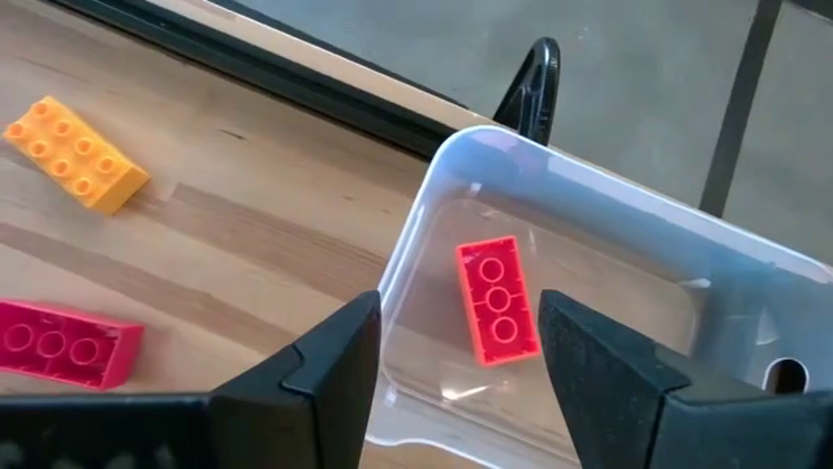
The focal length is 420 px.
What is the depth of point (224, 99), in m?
0.263
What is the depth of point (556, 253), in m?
0.258
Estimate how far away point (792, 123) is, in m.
1.229
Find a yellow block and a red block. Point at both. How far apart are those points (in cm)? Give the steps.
Yellow block: pixel (72, 150), depth ≈ 22.7 cm
Red block: pixel (497, 300), depth ≈ 23.1 cm
Gap in the image plane ≈ 24.6 cm
Depth gap = 23.1 - 22.7 = 0.4 cm
Distance = √(gap in the image plane² + depth gap²) = √(24.6² + 0.4²) = 24.6 cm
